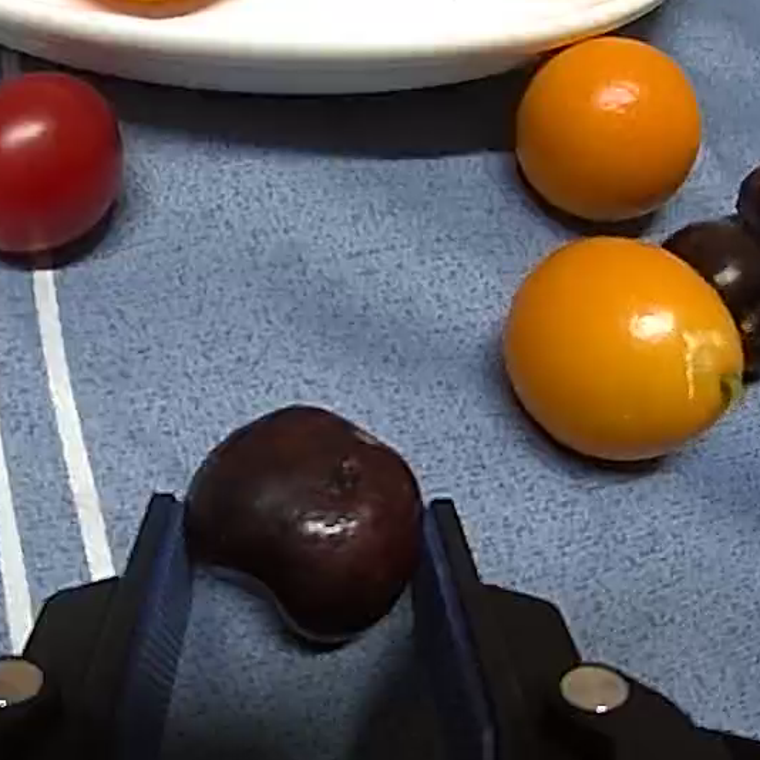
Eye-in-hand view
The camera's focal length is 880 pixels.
Q1. Quick check: width of the dark purple plum seen at (305, 514), in millimeters? Tell me briefly.
A1. About 31mm.

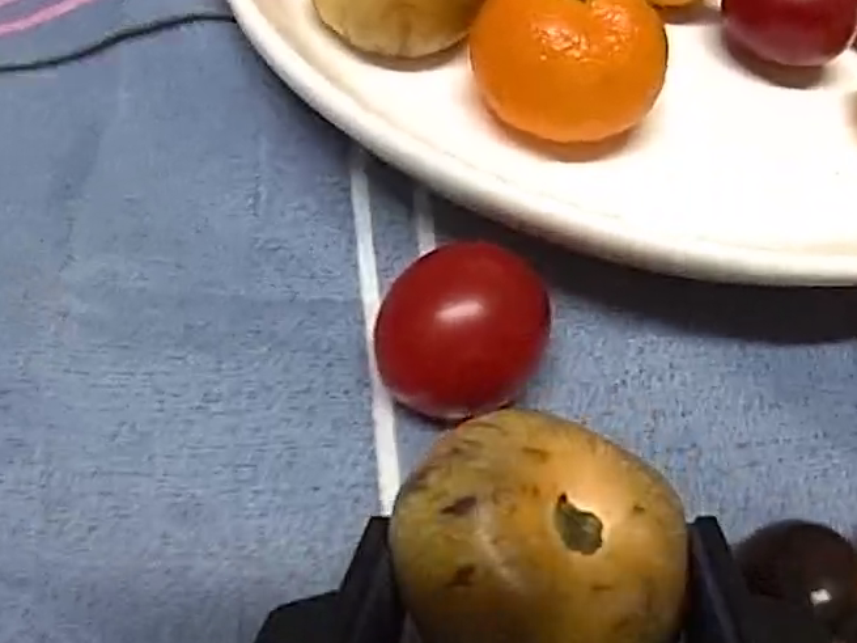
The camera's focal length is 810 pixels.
Q2. Quick check: width of the red tomato seen at (461, 328), in millimeters? Tell me briefly.
A2. About 29mm.

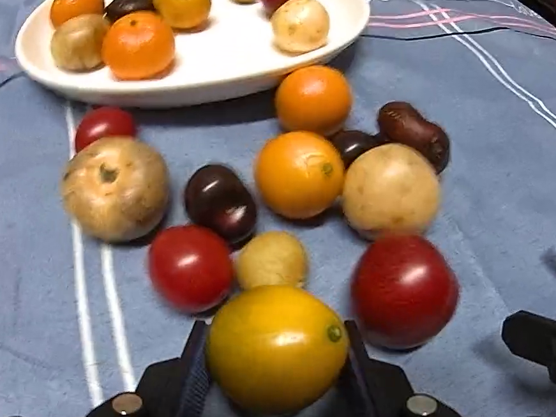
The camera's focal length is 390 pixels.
Q3. Quick check: width of the yellow-orange fruit seen at (277, 348), in millimeters? Tell me briefly.
A3. About 37mm.

